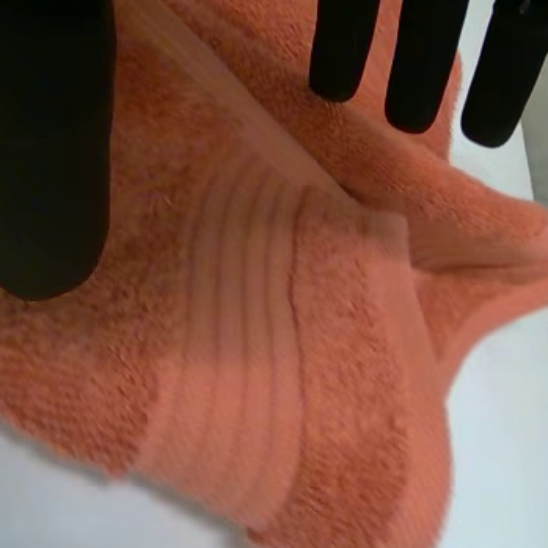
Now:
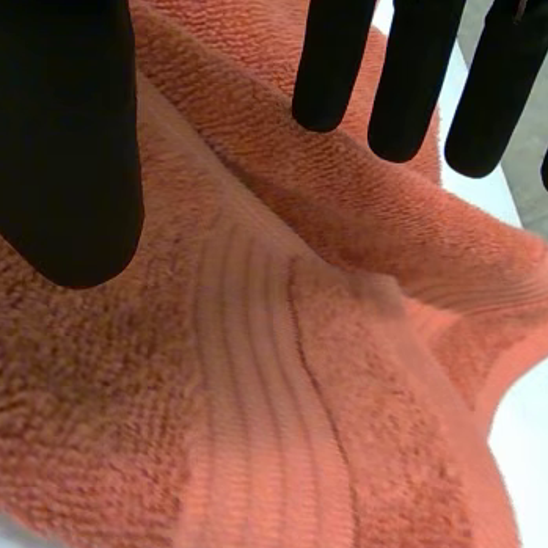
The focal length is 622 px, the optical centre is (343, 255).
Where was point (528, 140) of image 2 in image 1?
out of view
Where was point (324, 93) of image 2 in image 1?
moved
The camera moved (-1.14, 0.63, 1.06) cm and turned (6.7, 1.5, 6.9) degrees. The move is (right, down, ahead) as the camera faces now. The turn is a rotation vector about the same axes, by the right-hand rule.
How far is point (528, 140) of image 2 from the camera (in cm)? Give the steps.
In image 1: out of view, so can't triangulate
Depth by eye ≈ 56.8 cm
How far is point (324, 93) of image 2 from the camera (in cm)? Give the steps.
In image 1: it moved, so can't triangulate
Depth by eye ≈ 15.3 cm
